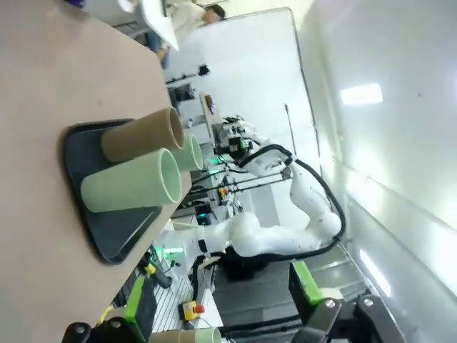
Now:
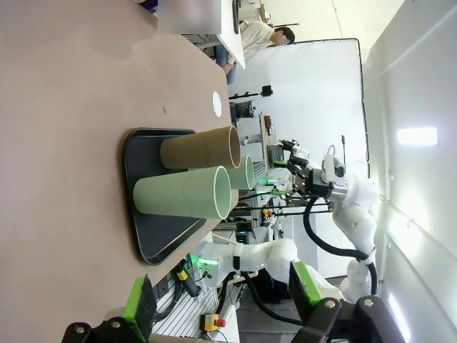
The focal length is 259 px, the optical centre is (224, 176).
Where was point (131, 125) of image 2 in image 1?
[67, 123]
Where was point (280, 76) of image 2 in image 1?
[215, 54]
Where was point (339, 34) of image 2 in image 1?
[271, 5]
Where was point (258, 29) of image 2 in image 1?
[188, 11]
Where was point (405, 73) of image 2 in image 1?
[342, 36]
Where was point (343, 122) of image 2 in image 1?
[284, 91]
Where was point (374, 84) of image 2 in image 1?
[311, 51]
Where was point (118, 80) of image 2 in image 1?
[48, 79]
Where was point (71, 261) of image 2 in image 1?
[32, 276]
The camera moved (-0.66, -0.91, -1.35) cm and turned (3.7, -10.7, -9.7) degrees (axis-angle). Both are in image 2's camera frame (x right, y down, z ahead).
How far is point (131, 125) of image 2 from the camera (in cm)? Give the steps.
In image 1: (67, 123)
Lens distortion: too large to triangulate
Depth by eye ≈ 44.8 cm
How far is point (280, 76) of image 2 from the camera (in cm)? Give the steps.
In image 1: (215, 54)
Lens distortion: too large to triangulate
Depth by eye ≈ 330.7 cm
